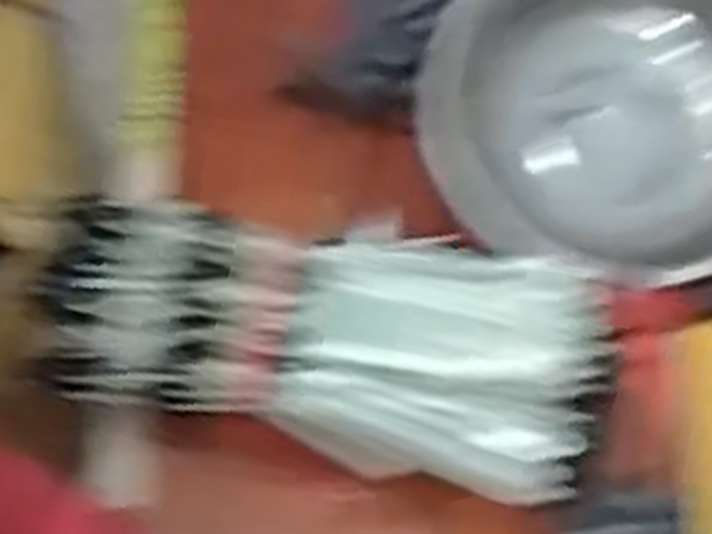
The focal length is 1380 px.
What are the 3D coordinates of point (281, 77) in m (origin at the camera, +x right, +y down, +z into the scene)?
(-0.054, -0.137, 0.998)

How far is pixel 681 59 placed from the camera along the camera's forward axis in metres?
0.900

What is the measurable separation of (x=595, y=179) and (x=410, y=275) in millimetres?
195

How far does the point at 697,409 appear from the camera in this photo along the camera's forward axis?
0.816m

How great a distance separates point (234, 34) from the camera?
103.3cm

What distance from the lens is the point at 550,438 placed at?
755 millimetres

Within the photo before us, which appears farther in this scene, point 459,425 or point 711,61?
point 711,61

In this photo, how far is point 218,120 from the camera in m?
0.997

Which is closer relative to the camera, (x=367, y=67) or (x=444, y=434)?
(x=444, y=434)

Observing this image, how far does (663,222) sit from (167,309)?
345mm

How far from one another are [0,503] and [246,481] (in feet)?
1.071

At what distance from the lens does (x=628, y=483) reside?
81.7cm

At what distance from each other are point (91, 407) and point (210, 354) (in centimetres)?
11.8

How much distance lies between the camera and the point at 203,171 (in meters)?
0.975

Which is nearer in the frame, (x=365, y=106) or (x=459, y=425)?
(x=459, y=425)

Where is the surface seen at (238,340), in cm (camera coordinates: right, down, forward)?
(-6.6, 4.1, 76.5)

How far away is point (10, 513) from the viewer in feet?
1.694

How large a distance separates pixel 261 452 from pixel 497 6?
0.325 metres

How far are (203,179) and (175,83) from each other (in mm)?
86

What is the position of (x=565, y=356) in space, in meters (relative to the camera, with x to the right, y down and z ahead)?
(0.113, 0.049, 0.761)

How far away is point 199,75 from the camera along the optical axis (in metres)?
1.016
